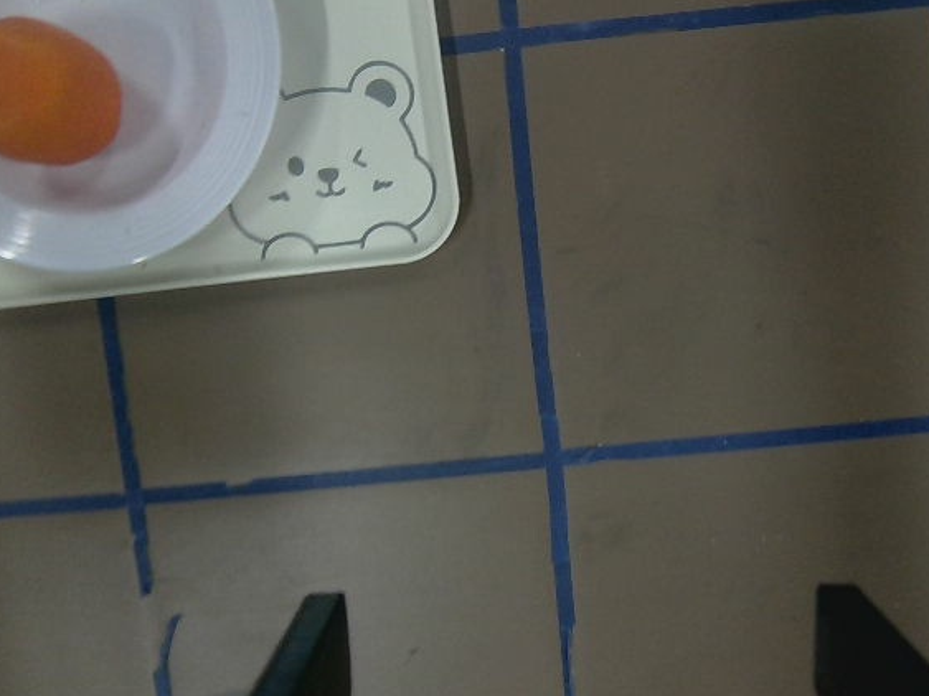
(1) How should I move — left/right, up/down — so the gripper aims at the orange (cm)?
Solution: 23.7 cm left, 15.2 cm up.
(2) How far must the jaws travel forward to reach the level of the orange (cm)?
Solution: 22.3 cm.
